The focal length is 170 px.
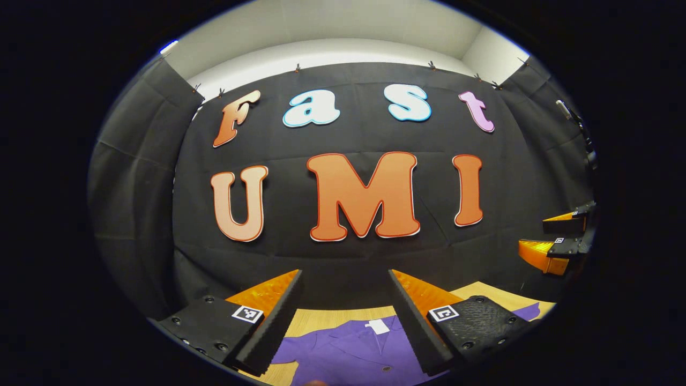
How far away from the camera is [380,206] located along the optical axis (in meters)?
0.57

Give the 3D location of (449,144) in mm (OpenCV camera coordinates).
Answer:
(444, -250, 579)

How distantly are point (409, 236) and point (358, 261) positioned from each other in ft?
0.69

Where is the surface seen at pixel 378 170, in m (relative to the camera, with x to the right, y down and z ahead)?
(0.124, -0.107, 0.576)

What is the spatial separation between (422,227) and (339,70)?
0.90 m

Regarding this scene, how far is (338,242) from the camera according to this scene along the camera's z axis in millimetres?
582

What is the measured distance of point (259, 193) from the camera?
0.59 metres

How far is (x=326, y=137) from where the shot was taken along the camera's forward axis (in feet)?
1.98

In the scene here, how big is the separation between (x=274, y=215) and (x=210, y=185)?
0.38 m

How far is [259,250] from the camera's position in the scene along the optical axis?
58.3 centimetres

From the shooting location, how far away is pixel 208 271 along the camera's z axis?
574 mm

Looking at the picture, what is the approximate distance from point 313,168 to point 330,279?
47.0 cm

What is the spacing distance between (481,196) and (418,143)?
14.98 inches

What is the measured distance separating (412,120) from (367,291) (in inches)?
31.71

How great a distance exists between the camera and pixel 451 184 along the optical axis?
1.876 feet

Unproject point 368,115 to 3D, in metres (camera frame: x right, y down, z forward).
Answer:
(0.104, -0.371, 0.607)

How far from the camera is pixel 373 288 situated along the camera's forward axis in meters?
0.58

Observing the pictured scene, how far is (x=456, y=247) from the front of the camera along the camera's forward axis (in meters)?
0.57
